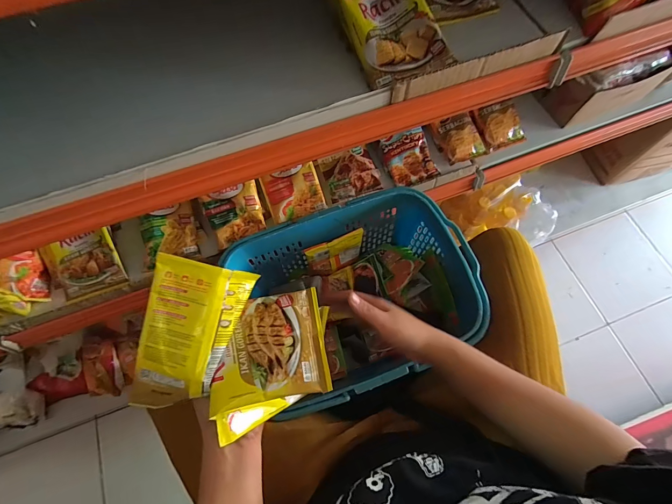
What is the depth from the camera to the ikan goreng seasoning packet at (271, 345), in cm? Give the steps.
Edges: (209, 395), (330, 370)
Actual size parallel to the image plane ≈ 11.4 cm
Size in pixels = sqrt((330 - 209)^2 + (395 - 370)^2) = 124 px
Focal length ≈ 320 px
Distance from the camera = focal length * actual size / size in pixels = 320 * 11.4 / 124 = 29.4 cm
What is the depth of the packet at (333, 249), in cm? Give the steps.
Edges: (305, 257), (363, 234)
Actual size parallel to the image plane ≈ 12.4 cm
Size in pixels = sqrt((363 - 305)^2 + (257 - 234)^2) = 62 px
Distance from the camera = focal length * actual size / size in pixels = 320 * 12.4 / 62 = 64.0 cm
